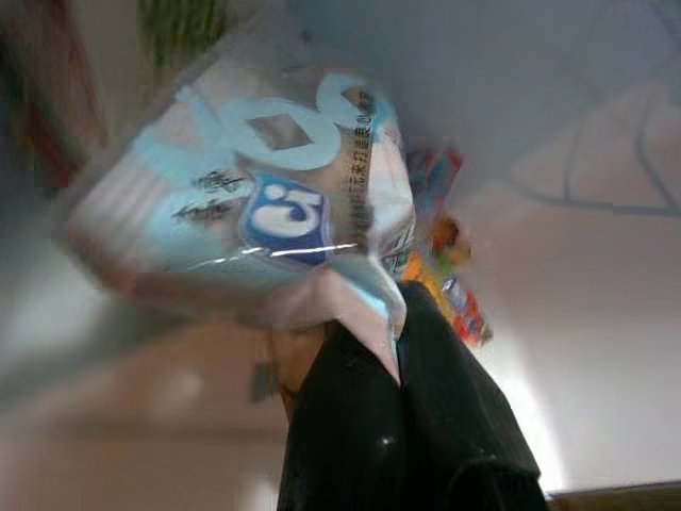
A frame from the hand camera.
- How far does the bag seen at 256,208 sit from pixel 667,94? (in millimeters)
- 289 mm
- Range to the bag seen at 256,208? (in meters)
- 0.088 m
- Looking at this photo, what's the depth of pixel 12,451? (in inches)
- 4.9 in
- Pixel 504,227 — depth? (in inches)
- 13.5 in
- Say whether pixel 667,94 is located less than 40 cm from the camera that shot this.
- yep
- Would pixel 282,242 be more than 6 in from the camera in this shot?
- nope
